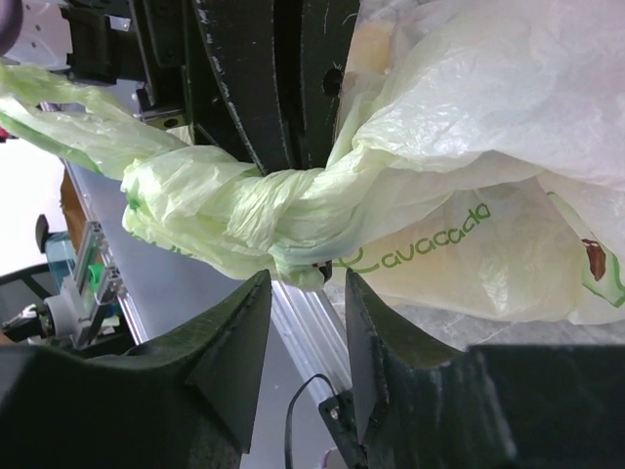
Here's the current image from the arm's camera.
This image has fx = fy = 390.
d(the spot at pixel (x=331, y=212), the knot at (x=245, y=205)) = 1.1in.
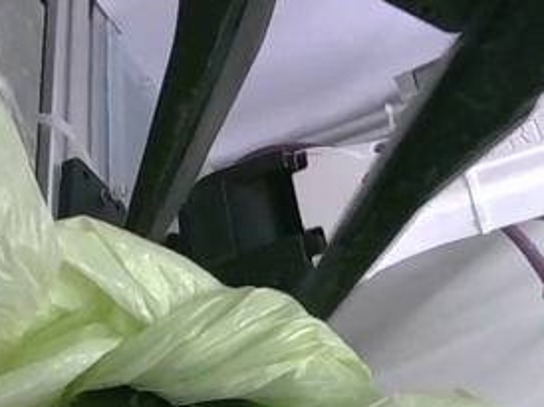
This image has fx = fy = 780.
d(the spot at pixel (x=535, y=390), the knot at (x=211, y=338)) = 64.4in.
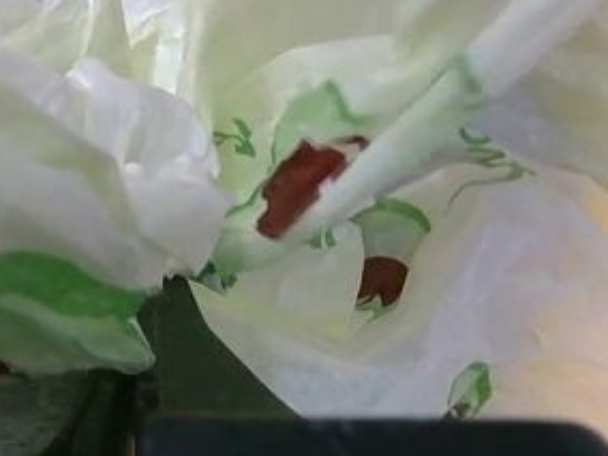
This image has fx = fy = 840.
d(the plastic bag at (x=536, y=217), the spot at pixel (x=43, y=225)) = 6.0in.
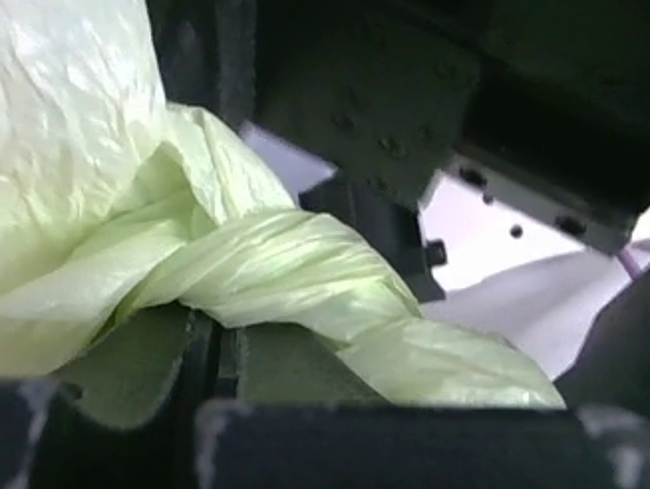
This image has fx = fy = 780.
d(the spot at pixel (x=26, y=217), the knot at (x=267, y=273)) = 1.5in.
